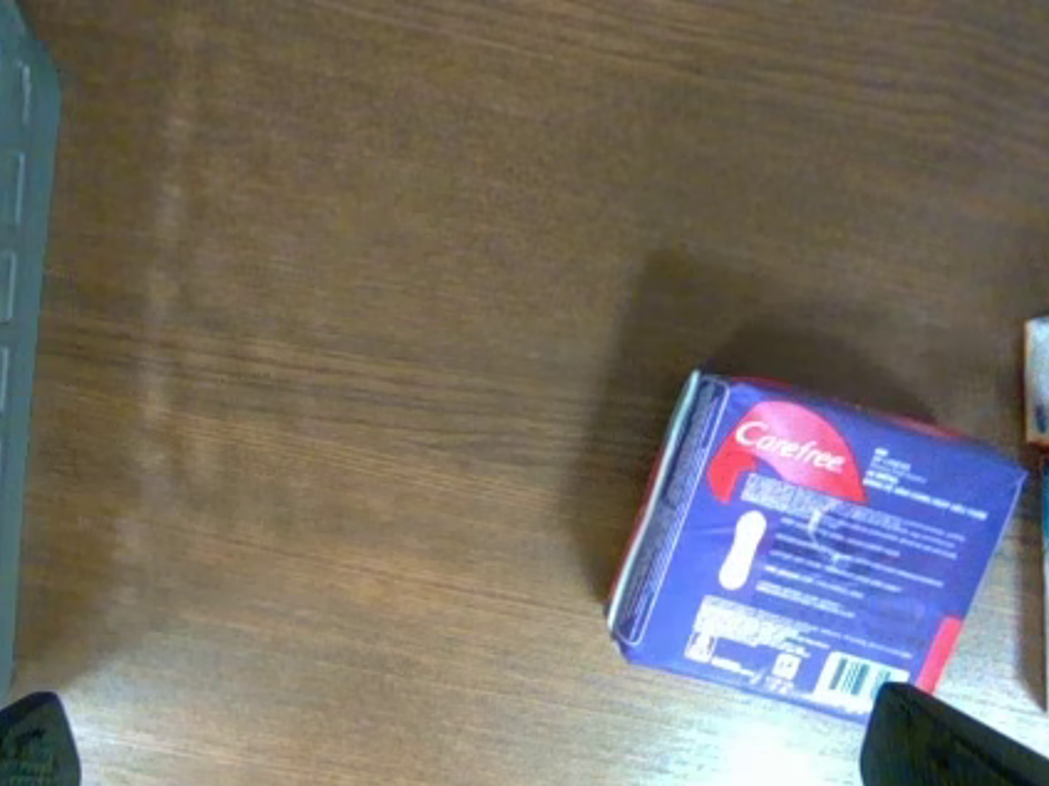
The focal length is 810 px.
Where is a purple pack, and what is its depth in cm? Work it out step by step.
Position in the image: (824, 516)
Edges: (642, 505), (970, 597)
Span in the image = sqrt((970 - 642)**2 + (597 - 505)**2) = 341 px
Actual span ~ 12.6 cm
Distance from the camera = focal length * actual span / span in the image = 810 * 12.6 / 341 = 29.9 cm
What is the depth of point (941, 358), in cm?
34.5
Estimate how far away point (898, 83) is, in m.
0.329
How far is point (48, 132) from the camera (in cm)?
33.2
